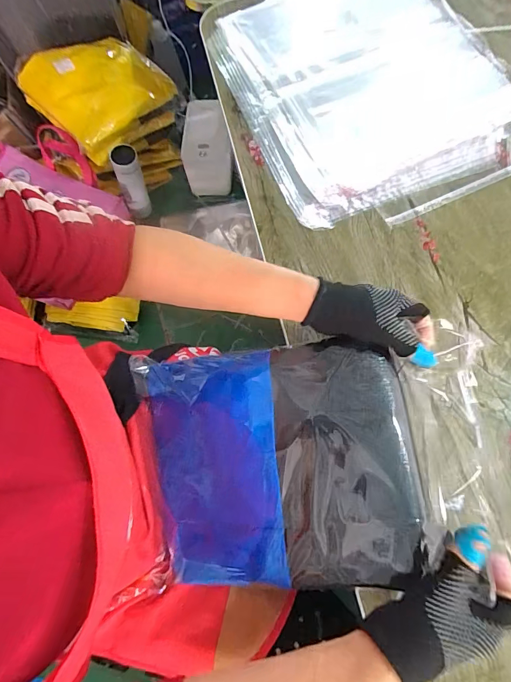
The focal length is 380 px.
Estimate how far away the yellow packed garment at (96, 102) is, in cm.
85.3
